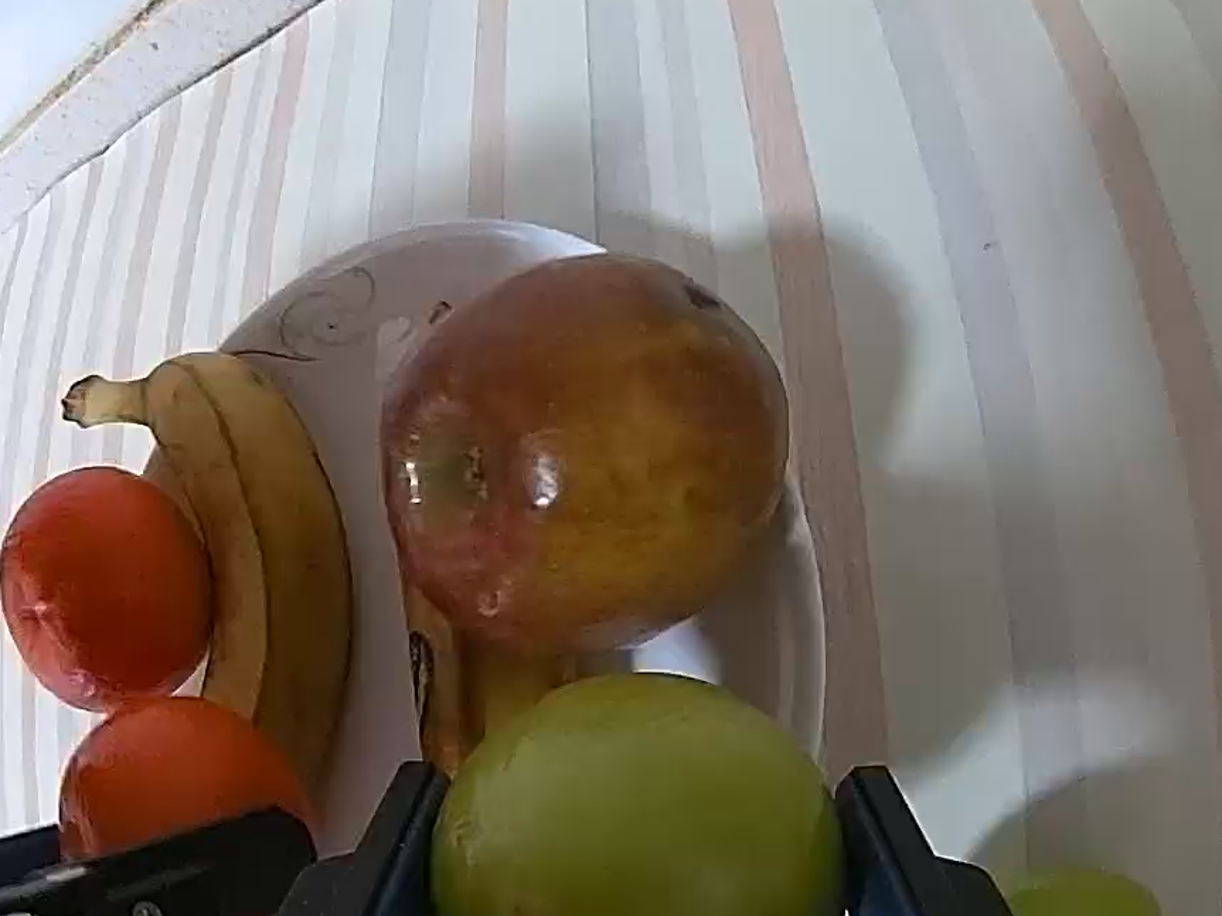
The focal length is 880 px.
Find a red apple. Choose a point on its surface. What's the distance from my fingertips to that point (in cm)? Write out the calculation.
Where the fingertips would meet: at (646, 801), depth ≈ 12.9 cm
Red apple: at (588, 438), depth ≈ 11.5 cm
Ahead = object depth − fingertip depth = 11.5 − 12.9 = -1.4 cm
Right of the fingertips ≈ -0.8 cm
Down from the fingertips ≈ -5.3 cm
Straight-line distance = √(ahead² + right² + down²) = √((-1.4)² + (-0.8)² + (-5.3)²) = 5.5 cm
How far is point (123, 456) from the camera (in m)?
0.290
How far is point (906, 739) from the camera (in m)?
0.170
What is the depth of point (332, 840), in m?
0.214
